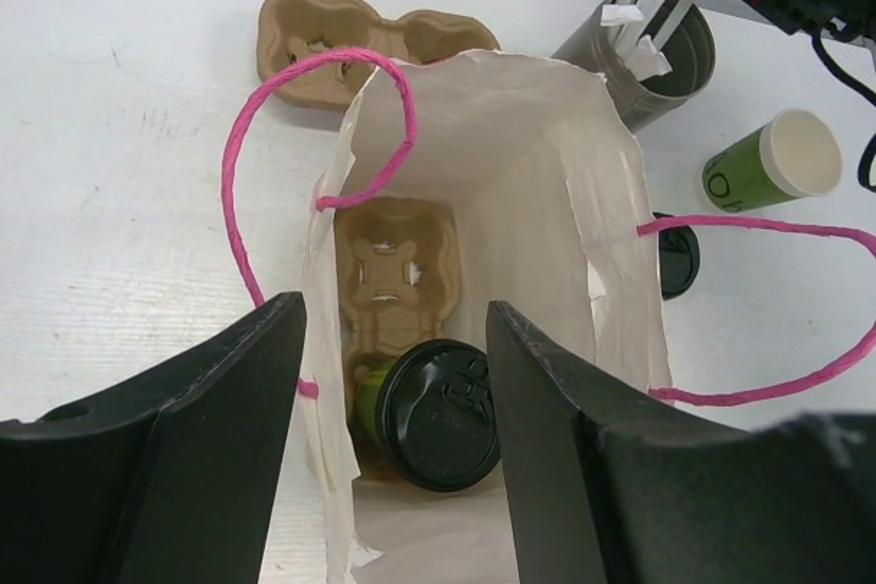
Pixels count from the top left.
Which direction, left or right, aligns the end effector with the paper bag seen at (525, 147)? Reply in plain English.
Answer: Measured against the claw, the paper bag lies right.
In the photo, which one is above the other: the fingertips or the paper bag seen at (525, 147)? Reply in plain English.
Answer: In the photo, the paper bag seen at (525, 147) is above the fingertips.
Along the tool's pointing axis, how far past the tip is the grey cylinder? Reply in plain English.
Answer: Along the tool axis, the grey cylinder sits beyond the tool tip by 282 millimeters.
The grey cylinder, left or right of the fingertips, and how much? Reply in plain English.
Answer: The TCP must translate sideways to align with the grey cylinder, by 177 millimeters right.
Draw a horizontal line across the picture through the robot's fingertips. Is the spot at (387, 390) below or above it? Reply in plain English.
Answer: The spot at (387, 390) appears below the robot's fingertips in the picture.
